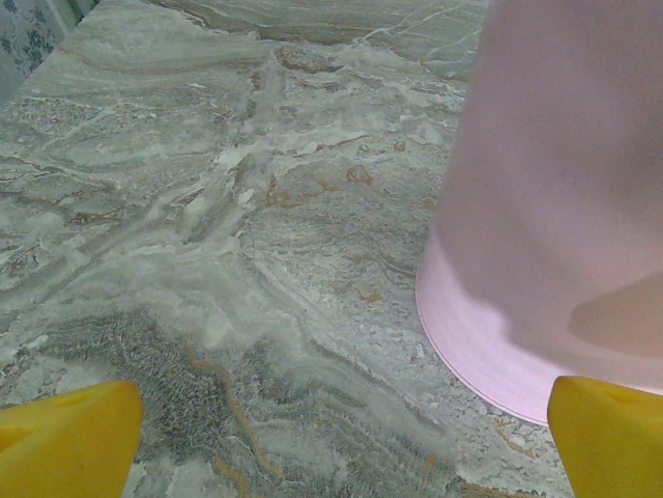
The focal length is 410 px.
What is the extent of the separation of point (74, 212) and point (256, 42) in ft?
0.616

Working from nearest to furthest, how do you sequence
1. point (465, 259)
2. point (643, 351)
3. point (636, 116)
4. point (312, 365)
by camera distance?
1. point (636, 116)
2. point (643, 351)
3. point (465, 259)
4. point (312, 365)

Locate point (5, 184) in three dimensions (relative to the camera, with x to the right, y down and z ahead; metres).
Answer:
(-0.182, -0.036, 0.221)

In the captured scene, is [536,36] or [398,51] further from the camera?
[398,51]

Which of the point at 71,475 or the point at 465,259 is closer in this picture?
the point at 71,475

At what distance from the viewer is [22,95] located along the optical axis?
10.68 inches

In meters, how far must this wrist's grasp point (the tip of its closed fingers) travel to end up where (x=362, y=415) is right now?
0.060

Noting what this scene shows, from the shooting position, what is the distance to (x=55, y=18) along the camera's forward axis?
0.369m

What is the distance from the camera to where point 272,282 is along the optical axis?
18.1cm

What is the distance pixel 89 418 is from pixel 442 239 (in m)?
0.107

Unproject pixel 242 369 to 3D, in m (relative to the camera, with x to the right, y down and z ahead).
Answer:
(-0.036, 0.047, 0.158)

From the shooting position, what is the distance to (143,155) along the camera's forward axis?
234 millimetres

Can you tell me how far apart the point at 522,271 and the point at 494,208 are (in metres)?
0.017

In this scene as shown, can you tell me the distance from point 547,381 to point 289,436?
87 mm

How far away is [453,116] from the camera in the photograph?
251 mm

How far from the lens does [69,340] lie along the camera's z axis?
0.543ft

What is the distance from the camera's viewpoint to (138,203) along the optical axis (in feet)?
0.690

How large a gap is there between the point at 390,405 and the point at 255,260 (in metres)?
0.086

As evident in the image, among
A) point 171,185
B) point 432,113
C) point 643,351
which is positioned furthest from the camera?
point 432,113

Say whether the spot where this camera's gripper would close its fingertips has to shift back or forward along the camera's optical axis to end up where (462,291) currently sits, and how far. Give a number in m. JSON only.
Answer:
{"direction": "forward", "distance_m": 0.036}

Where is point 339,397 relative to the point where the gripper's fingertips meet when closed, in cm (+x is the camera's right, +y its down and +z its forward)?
(0.0, 2.0, 5.8)

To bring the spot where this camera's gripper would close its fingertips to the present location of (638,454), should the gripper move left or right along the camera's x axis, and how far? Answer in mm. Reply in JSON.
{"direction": "right", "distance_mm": 49}

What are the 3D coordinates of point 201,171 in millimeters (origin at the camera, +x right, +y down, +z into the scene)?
(-75, -43, 225)

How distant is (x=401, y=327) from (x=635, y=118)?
0.119 m

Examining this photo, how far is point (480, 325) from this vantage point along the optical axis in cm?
12.7

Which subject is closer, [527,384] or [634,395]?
[634,395]

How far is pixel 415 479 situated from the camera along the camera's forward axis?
13.5 centimetres
